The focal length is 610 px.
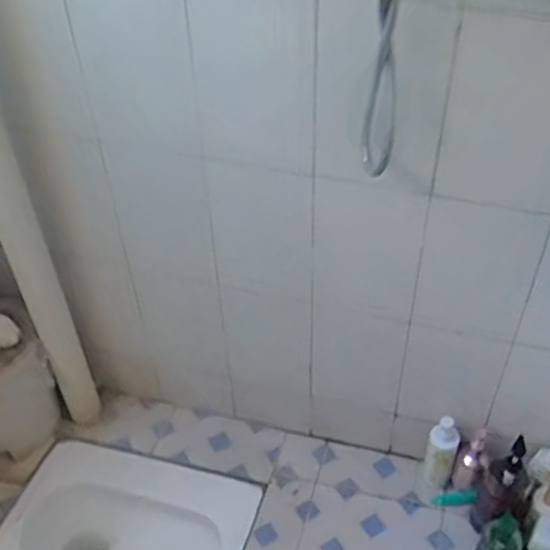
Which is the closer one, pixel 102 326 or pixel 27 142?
pixel 27 142

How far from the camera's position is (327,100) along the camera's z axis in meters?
0.93

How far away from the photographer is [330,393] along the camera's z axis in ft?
4.36

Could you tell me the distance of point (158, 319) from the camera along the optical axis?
1355 millimetres

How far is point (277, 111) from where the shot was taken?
0.98 metres

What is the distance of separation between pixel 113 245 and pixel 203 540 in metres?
0.65

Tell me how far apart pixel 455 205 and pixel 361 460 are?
69.7 cm

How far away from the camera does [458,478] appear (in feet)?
4.26

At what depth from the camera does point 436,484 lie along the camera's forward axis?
1322 mm

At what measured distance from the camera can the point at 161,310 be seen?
133.3 centimetres

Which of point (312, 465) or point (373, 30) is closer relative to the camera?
point (373, 30)

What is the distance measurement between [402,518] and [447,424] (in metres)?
0.23

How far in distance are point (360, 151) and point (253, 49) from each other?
0.733ft

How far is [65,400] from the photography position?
1.46 meters

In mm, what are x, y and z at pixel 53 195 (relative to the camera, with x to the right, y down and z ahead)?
(-401, -146, 1176)

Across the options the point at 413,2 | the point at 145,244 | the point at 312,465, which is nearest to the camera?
the point at 413,2

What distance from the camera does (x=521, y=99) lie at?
99.1 centimetres

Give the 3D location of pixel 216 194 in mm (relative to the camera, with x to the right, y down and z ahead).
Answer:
(-102, -145, 1122)

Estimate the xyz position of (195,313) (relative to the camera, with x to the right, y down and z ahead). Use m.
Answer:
(-0.164, 0.080, 1.309)

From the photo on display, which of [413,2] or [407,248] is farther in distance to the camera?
[407,248]

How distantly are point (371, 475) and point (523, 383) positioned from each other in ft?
1.34

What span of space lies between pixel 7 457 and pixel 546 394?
1158 mm

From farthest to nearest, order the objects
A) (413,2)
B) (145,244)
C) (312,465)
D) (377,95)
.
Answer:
(312,465)
(145,244)
(377,95)
(413,2)
